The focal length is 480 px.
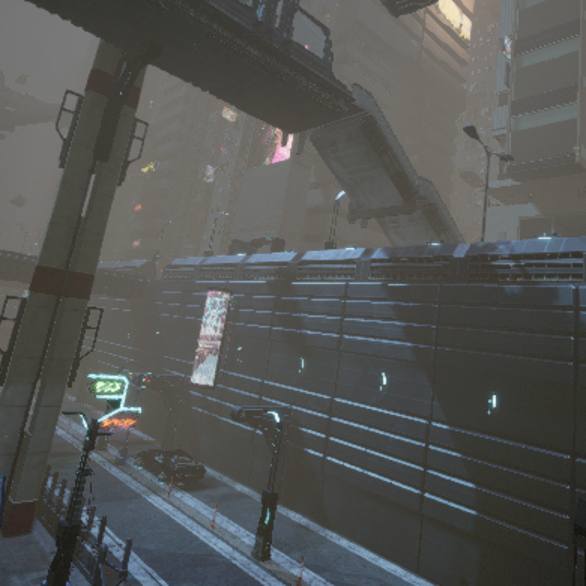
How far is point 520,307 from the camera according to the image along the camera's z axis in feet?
61.2

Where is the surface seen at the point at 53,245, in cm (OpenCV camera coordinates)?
(-975, -214, 2123)

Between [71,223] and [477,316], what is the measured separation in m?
17.7

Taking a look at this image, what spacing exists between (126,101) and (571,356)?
71.9 feet

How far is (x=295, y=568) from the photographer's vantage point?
20419 mm

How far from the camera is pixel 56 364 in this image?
852 inches

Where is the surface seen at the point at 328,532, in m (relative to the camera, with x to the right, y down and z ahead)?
(1.85, 11.10, 24.28)

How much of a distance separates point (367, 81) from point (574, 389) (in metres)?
47.4

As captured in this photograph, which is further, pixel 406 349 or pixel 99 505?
pixel 99 505

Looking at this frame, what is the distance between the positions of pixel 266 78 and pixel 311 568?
820 inches

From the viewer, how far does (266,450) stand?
29.0 meters

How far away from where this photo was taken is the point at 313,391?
27440 millimetres

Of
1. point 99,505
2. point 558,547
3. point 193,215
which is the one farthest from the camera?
point 193,215

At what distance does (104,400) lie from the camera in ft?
157

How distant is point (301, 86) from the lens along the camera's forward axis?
2230cm

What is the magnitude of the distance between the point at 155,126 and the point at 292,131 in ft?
198

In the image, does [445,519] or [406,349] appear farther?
[406,349]

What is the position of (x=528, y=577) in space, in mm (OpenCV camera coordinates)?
(8336, 9873, 17335)

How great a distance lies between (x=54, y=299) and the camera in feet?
70.3

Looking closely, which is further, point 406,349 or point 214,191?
point 214,191

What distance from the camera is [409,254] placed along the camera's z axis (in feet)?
78.5

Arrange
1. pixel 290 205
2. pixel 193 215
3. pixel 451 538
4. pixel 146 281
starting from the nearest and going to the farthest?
pixel 451 538 < pixel 146 281 < pixel 290 205 < pixel 193 215

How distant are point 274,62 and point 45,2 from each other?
9.07m
